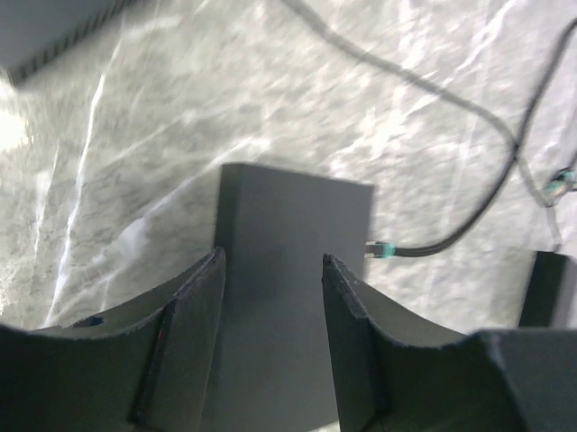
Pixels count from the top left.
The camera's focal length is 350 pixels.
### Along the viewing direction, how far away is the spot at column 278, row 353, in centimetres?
About 19.6 cm from the camera.

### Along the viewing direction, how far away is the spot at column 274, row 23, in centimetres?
About 20.3 cm from the camera.

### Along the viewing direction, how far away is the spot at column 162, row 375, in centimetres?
About 7.8 cm from the camera.

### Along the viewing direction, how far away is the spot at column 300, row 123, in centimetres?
About 22.0 cm from the camera.

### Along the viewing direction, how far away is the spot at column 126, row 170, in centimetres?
About 16.6 cm from the camera.

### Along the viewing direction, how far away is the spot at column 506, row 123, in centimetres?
About 37.1 cm from the camera.

